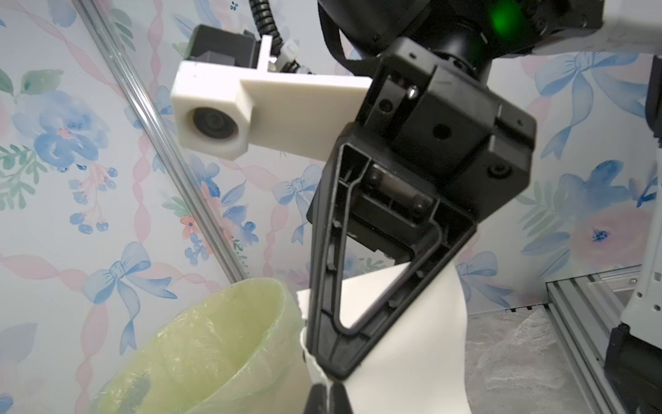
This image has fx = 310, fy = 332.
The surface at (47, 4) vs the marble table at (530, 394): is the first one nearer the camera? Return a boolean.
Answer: False
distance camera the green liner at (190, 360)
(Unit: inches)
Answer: 19.6in.
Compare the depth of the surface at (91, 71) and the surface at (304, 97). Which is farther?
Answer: the surface at (91, 71)
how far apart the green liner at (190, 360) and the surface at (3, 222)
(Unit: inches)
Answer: 14.1in or so.
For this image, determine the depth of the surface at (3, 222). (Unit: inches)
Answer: Around 19.1in.
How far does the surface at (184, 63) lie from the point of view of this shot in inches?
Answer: The depth is 5.1in.
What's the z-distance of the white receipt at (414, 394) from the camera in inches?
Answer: The camera is 4.6in from the white receipt at (414, 394).
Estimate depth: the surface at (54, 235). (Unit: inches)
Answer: Around 21.2in.
